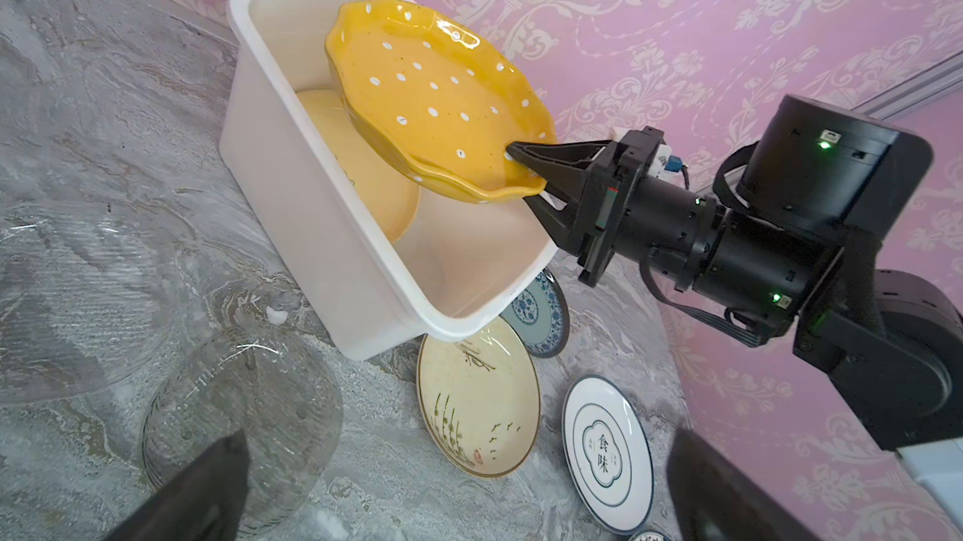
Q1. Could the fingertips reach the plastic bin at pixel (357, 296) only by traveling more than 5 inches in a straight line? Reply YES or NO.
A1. YES

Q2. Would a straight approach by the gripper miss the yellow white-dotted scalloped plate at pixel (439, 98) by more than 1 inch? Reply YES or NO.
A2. NO

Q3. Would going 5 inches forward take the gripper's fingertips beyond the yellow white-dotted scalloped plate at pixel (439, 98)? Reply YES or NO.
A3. NO

